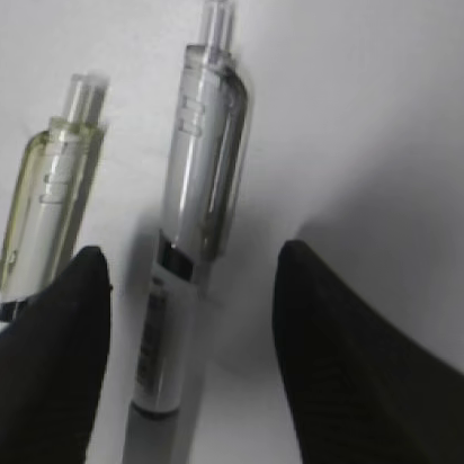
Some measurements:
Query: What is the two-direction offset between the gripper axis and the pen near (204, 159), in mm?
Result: You'd move 3mm to the right and 28mm up.
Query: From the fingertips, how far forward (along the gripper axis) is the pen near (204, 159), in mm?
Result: 7mm from the fingertips.
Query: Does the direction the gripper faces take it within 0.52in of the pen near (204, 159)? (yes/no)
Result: No
